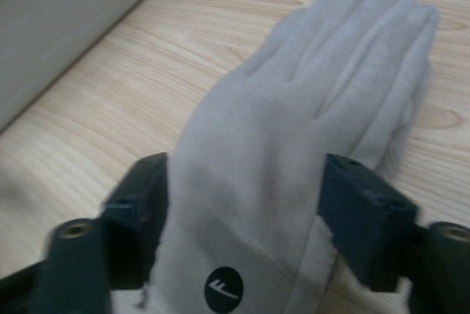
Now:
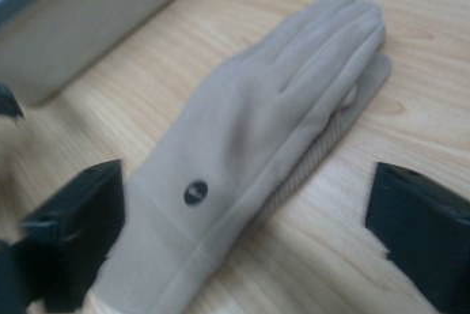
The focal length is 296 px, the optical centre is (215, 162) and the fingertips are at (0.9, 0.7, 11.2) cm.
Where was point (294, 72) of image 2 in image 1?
[329, 87]
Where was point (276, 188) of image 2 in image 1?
[334, 258]
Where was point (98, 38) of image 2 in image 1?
[42, 65]
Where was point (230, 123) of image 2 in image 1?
[252, 171]
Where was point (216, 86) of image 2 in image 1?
[218, 116]
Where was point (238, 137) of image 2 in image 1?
[268, 191]
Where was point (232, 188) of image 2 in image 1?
[278, 271]
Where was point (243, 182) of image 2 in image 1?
[290, 259]
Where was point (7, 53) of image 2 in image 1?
out of view
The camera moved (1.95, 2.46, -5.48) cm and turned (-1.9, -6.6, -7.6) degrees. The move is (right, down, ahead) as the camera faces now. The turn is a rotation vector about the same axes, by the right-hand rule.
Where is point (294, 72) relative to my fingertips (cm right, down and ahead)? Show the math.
In image 1: (329, 87)
Lens distortion: small
With the camera's turn undone = (329, 87) rotated by (1.9, 6.6, 7.6) degrees = (382, 91)
Parallax in x = 382 − 294 = 88 px
Pixels from centre = 382 − 215 = 167 px
Depth = (focal length × move right − pixels from centre × move ahead) ÷ parallax = (296 × 1.95 − 167 × (-5.48)) ÷ 88 = (577.2 − (-915.16)) ÷ 88 = 1492.36 ÷ 88 = 17.0 cm
Right of the camera = (x − centre x) × depth ÷ focal length = (294 − 215) × 17.0 ÷ 296 = 4.5 cm
Down from the camera = (y − centre y) × depth ÷ focal length = (72 − 162) × 17.0 ÷ 296 = -5.2 cm
From the fingertips = (right, down, depth) − fingertips = (4.5, -5.2, 17.0) − (0.9, 0.7, 11.2) = (3.6, -5.9, 5.8) cm
Would the fingertips close on that exact spot? no
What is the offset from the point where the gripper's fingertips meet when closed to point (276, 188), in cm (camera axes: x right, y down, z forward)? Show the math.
In image 1: (334, 258)
Lens distortion: small
With the camera's turn undone = (334, 258) rotated by (1.9, 6.6, 7.6) degrees = (360, 270)
Parallax in x = 360 − 276 = 84 px
Pixels from centre = 360 − 215 = 145 px
Depth = (focal length × move right − pixels from centre × move ahead) ÷ parallax = (296 × 1.95 − 145 × (-5.48)) ÷ 84 = (577.2 − (-794.6)) ÷ 84 = 1371.8 ÷ 84 = 16.3 cm
Right of the camera = (x − centre x) × depth ÷ focal length = (276 − 215) × 16.3 ÷ 296 = 3.4 cm
Down from the camera = (y − centre y) × depth ÷ focal length = (188 − 162) × 16.3 ÷ 296 = 1.4 cm
From the fingertips = (right, down, depth) − fingertips = (3.4, 1.4, 16.3) − (0.9, 0.7, 11.2) = (2.5, 0.7, 5.1) cm
Would the fingertips close on that exact spot? no
